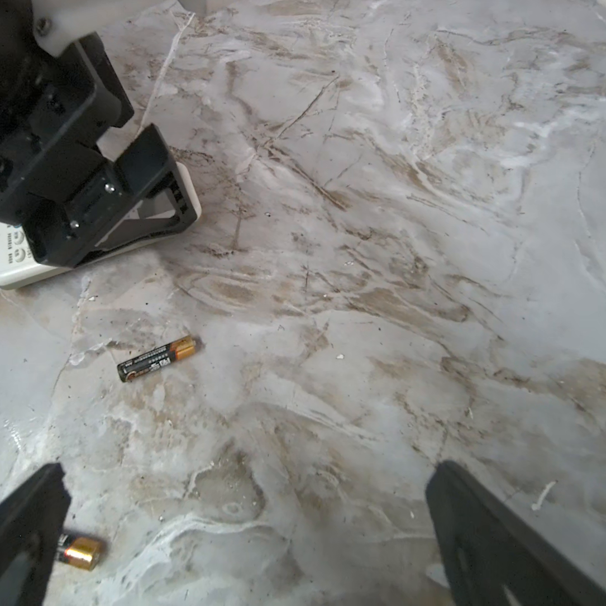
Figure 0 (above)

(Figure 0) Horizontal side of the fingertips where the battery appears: left
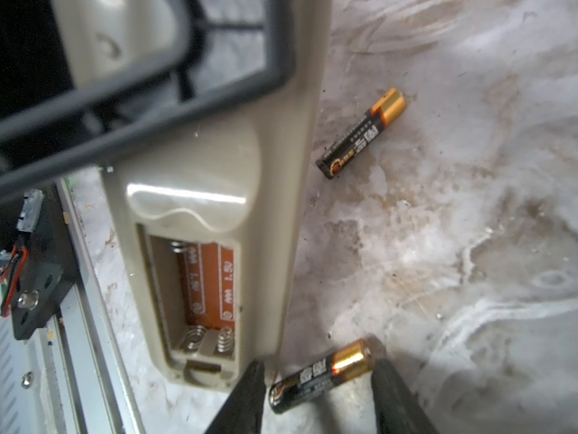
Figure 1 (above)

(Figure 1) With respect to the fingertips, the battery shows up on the right side of the frame.
